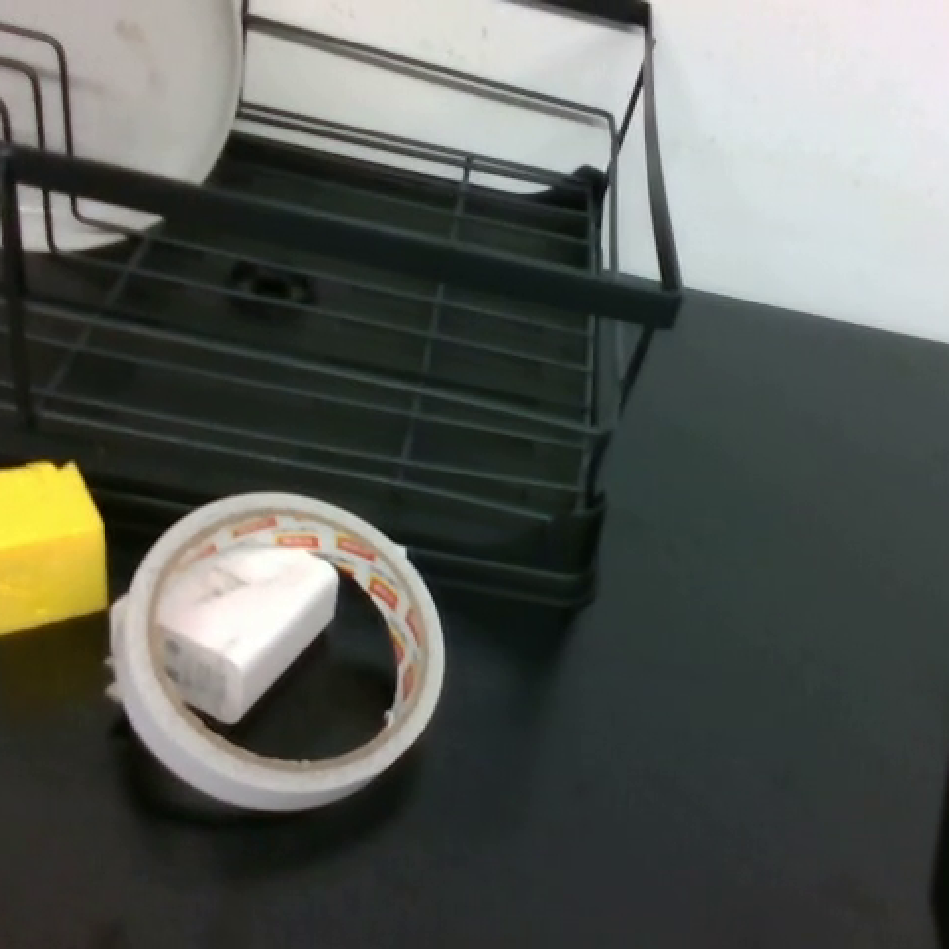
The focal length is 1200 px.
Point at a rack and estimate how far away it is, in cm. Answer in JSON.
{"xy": [380, 325], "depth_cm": 54.4}
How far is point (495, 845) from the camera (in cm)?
36.3
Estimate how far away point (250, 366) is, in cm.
50.2
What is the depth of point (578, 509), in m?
0.453
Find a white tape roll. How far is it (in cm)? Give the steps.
Pixel: (244, 779)
Opposite edges: (131, 590), (429, 718)
Apparent span = √((429 − 131)² + (718 − 590)²) = 324 px
Physical span ≈ 9.5 cm
Depth = focal length × physical span ÷ apparent span = 1200 × 9.5 ÷ 324 = 35.2 cm
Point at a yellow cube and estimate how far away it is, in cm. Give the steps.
Pixel: (30, 522)
Opposite edges: (18, 468), (49, 621)
Apparent span = √((49 − 18)² + (621 − 468)²) = 156 px
Physical span ≈ 5.1 cm
Depth = focal length × physical span ÷ apparent span = 1200 × 5.1 ÷ 156 = 39.2 cm
